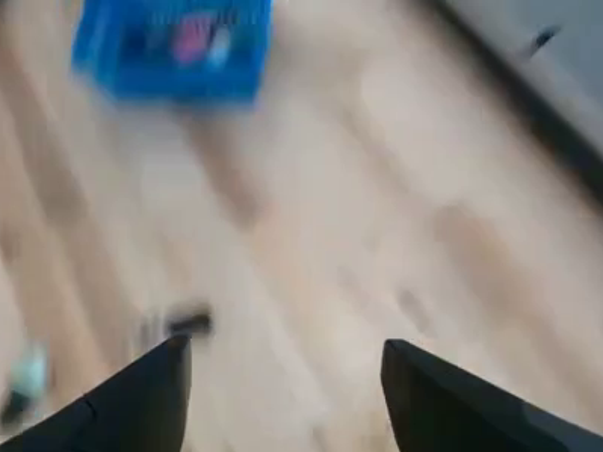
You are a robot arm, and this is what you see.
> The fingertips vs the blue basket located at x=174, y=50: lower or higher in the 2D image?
The fingertips are lower in the 2D image.
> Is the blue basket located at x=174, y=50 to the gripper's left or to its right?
Confirmed: left.
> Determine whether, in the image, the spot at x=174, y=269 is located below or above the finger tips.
In the image, the spot at x=174, y=269 is above the finger tips.
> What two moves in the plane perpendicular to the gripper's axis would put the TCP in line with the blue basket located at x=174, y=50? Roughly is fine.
It's 3 inches to the left and 3 inches up in the gripper's frame.
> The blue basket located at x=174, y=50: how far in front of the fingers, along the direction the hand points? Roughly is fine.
Roughly 13 inches ahead of the tips.
